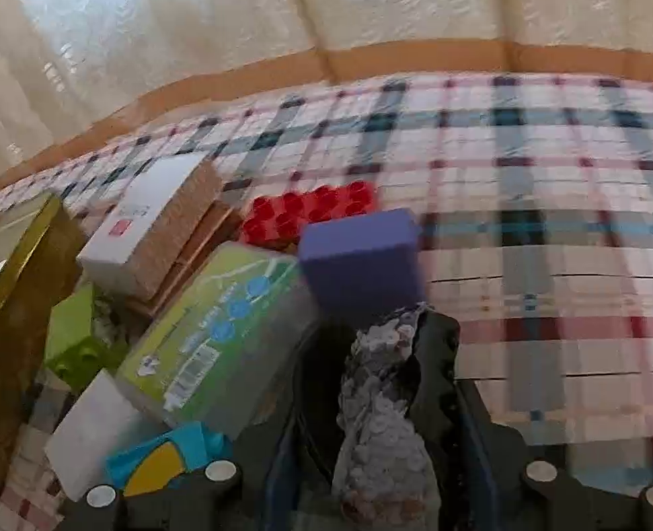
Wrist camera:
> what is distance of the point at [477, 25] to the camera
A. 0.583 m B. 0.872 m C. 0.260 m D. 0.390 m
C. 0.260 m
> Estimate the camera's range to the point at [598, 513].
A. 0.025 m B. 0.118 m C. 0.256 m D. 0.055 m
D. 0.055 m
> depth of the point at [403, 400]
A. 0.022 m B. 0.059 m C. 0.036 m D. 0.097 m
D. 0.097 m
